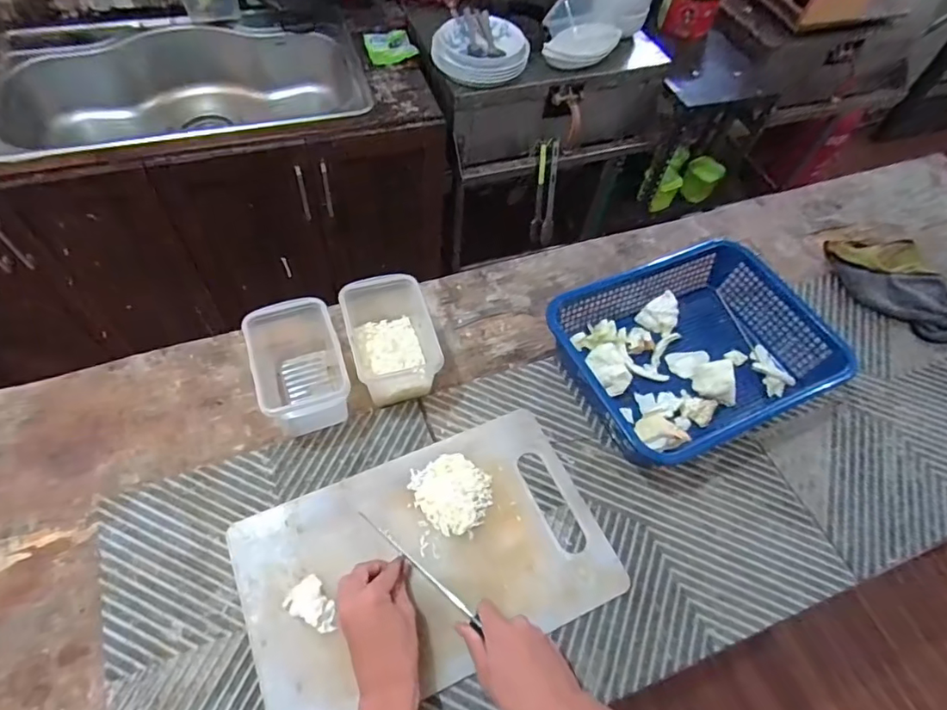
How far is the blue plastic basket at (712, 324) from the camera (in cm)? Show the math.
Edges: (584, 398), (795, 292)
True size ~ 31.7 cm
Apparent size = sqrt((795 - 584)**2 + (398 - 292)**2) = 236 px
Focal length ~ 520 px
Depth = focal length * true size / apparent size = 520 * 31.7 / 236 = 69.8 cm
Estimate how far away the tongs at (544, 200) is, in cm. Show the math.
Edges: (550, 140), (540, 247)
True size ~ 28.4 cm
Apparent size = sqrt((550 - 540)**2 + (247 - 140)**2) = 107 px
Depth = focal length * true size / apparent size = 520 * 28.4 / 107 = 138.0 cm
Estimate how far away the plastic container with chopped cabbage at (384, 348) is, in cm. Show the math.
Edges: (377, 276), (409, 399)
True size ~ 16.8 cm
Apparent size = sqrt((409 - 377)**2 + (399 - 276)**2) = 127 px
Depth = focal length * true size / apparent size = 520 * 16.8 / 127 = 68.8 cm
